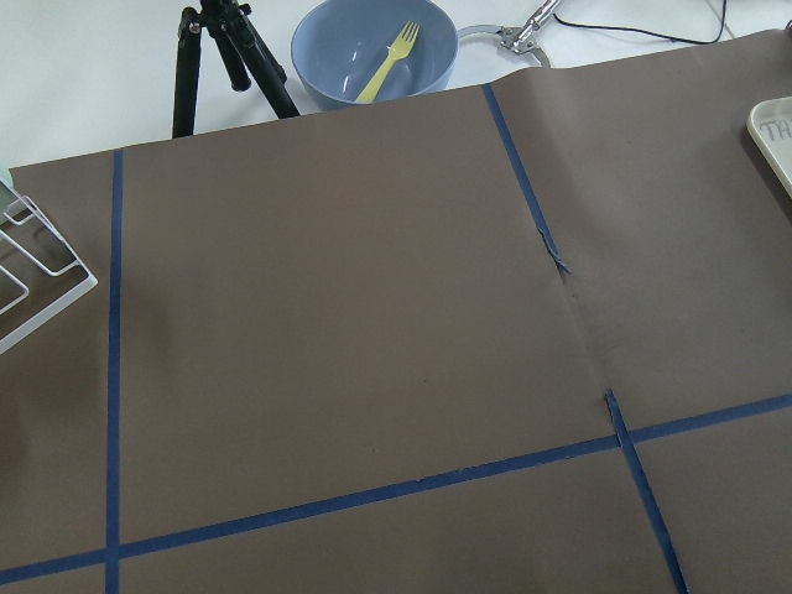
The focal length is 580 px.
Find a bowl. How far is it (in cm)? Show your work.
Position in the image: (342, 40)
Endpoints: (292, 54), (456, 54)
Size in pixels = 456 − 292 = 164 px
True size ≈ 19.0 cm
Depth = focal length × true size / size in pixels = 580 × 19.0 / 164 = 67.2 cm
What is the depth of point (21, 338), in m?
0.507
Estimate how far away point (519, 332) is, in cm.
49.7
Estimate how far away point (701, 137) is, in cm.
58.7
